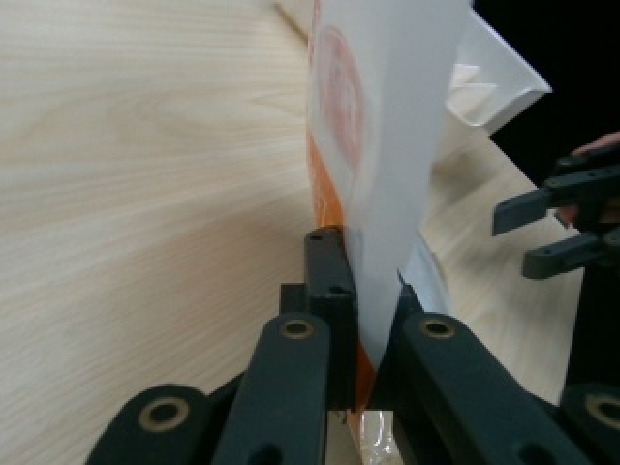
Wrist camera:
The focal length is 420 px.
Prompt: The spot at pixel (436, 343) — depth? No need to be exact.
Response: 7cm

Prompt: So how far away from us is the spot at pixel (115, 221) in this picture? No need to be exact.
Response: 16cm

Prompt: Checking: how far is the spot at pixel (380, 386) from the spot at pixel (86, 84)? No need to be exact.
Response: 19cm

